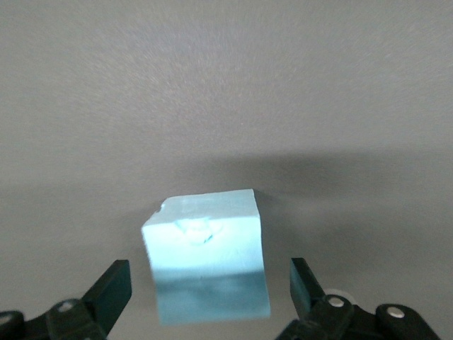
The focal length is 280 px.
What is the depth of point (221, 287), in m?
0.140
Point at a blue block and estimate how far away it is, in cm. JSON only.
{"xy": [202, 239], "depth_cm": 13.7}
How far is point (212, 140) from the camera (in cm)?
18.1
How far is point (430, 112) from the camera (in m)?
0.176
